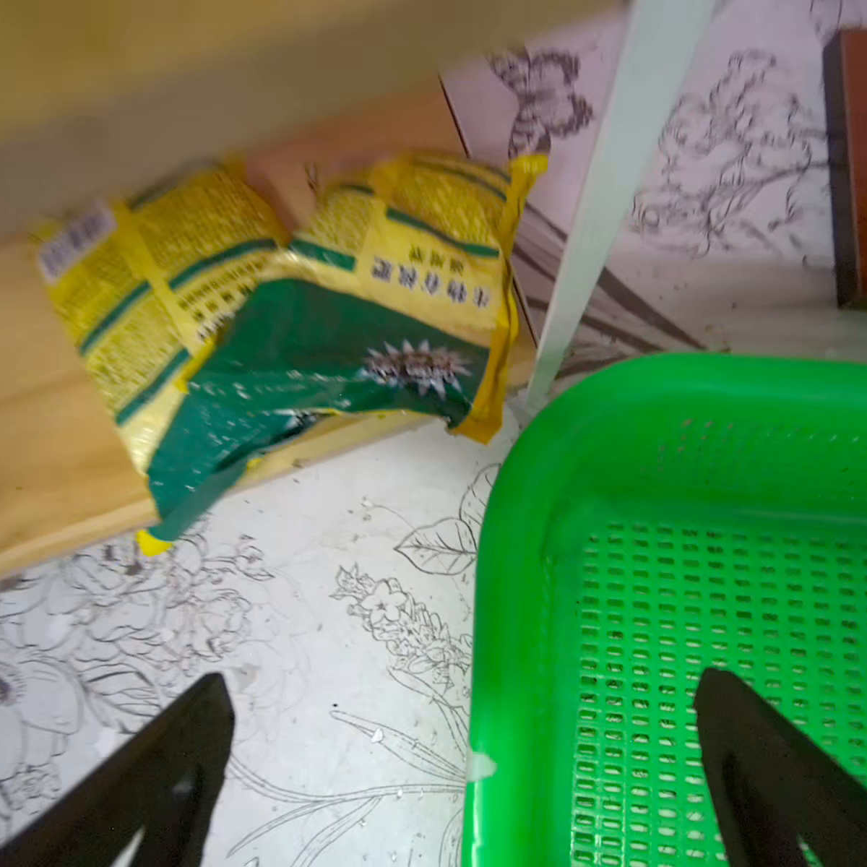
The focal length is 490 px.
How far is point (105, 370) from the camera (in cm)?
20.1
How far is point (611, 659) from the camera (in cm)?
22.6
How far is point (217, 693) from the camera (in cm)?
9.0
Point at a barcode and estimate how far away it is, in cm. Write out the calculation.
Location: (90, 227)
Opposite edges: (41, 270), (109, 210)
Apparent size = sqrt((109 - 41)^2 + (270 - 210)^2) = 91 px
Actual size ≈ 3.9 cm
Distance = focal length * actual size / apparent size = 490 * 3.9 / 91 = 21.0 cm
